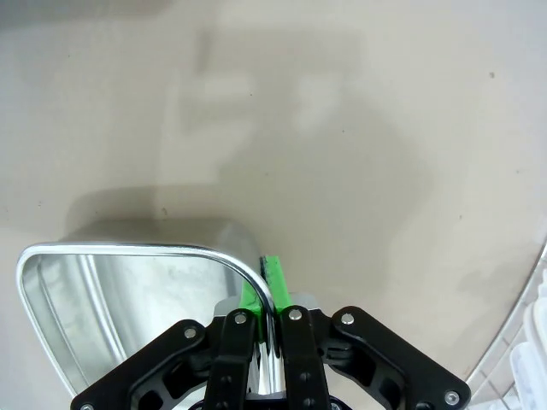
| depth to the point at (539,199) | 16 centimetres |
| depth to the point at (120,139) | 15 centimetres |
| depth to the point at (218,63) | 14 centimetres |
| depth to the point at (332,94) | 14 centimetres |
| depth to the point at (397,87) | 14 centimetres |
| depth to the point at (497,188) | 16 centimetres |
